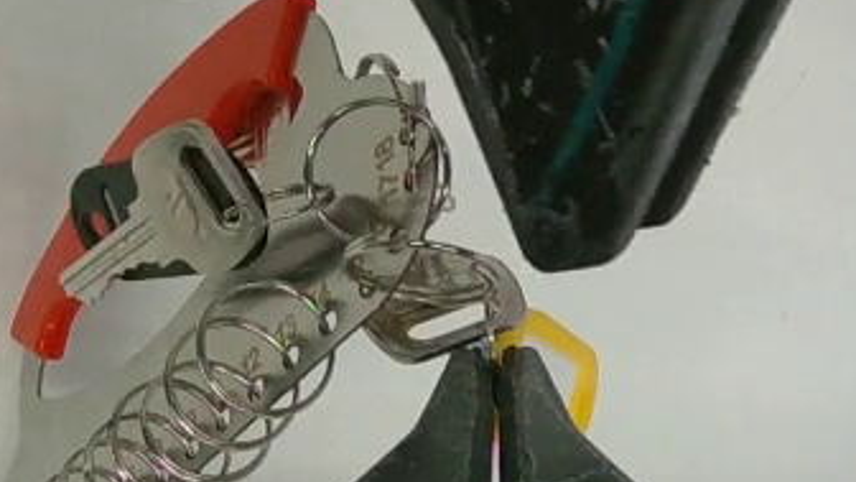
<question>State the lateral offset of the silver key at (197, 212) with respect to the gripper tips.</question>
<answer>Roughly 5.0 centimetres left for the silver key at (197, 212).</answer>
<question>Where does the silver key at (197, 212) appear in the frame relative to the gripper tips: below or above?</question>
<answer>In the frame, the silver key at (197, 212) is above the gripper tips.</answer>
